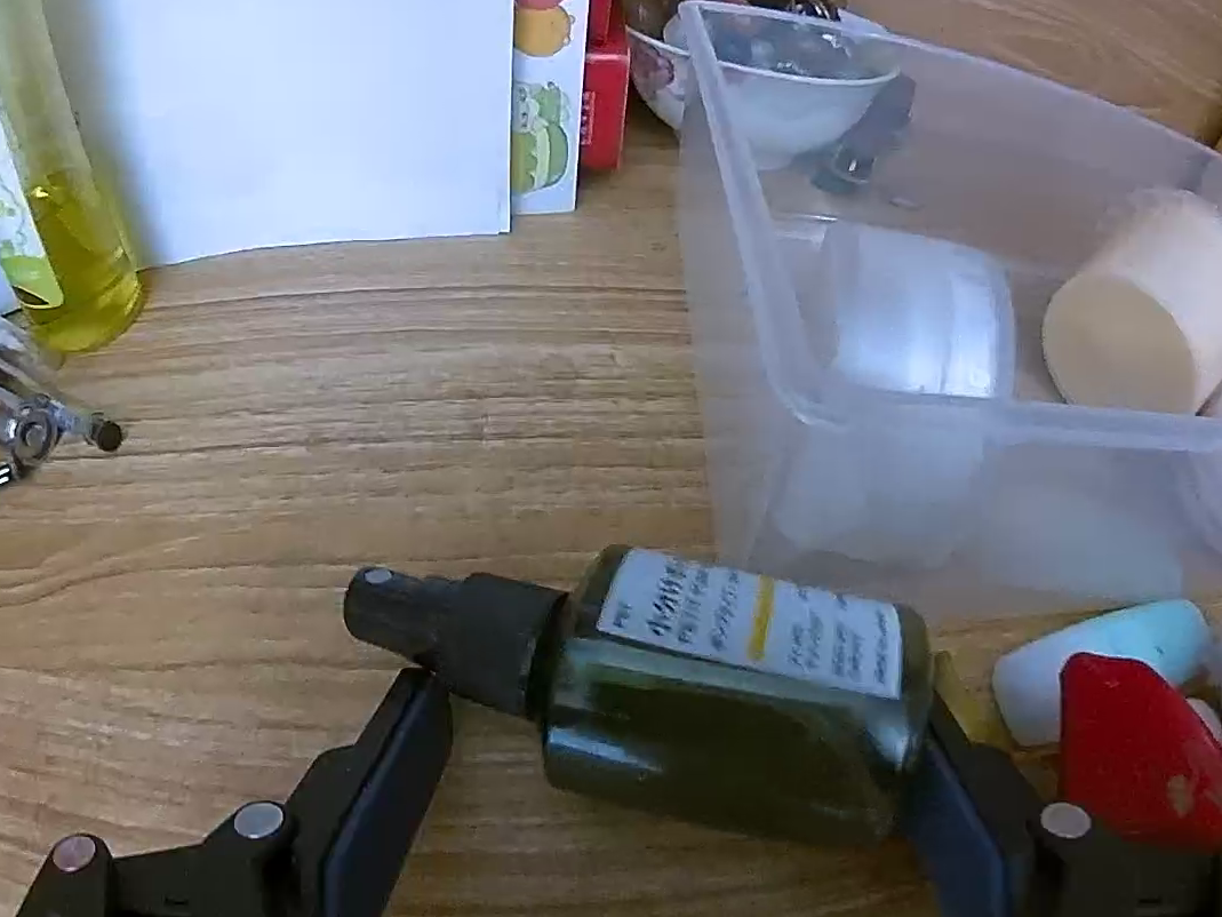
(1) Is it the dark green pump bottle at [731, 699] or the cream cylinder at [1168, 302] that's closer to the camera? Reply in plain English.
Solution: The dark green pump bottle, by the look of it.
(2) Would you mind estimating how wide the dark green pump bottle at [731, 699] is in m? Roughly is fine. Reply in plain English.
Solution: Roughly 0.04 m.
